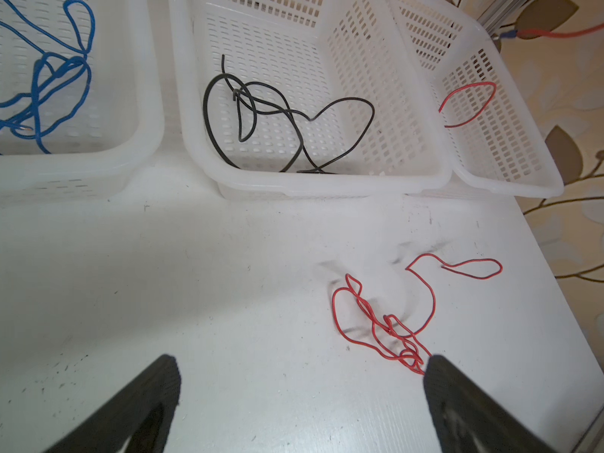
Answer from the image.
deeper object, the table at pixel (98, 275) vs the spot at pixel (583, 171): the spot at pixel (583, 171)
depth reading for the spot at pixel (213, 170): 15 centimeters
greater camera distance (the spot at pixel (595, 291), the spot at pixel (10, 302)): the spot at pixel (595, 291)
